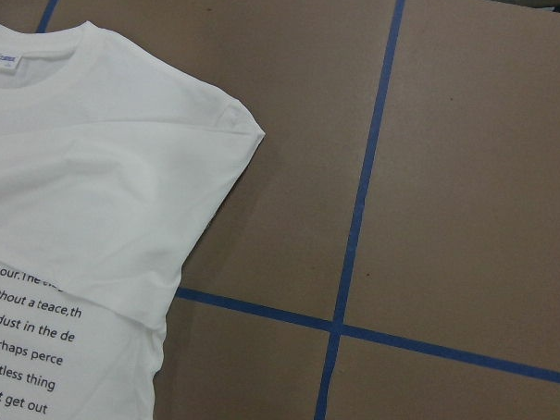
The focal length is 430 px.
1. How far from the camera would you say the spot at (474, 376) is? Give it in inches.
I'd estimate 15.6 inches.
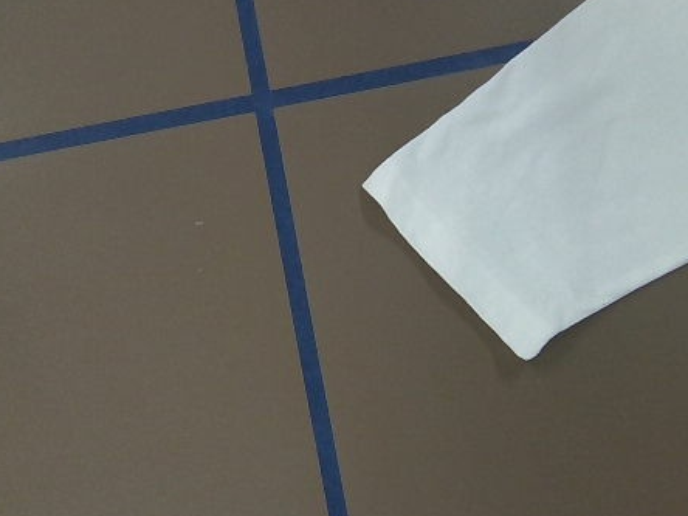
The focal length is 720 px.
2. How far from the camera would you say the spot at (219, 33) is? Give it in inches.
I'd estimate 15.6 inches.
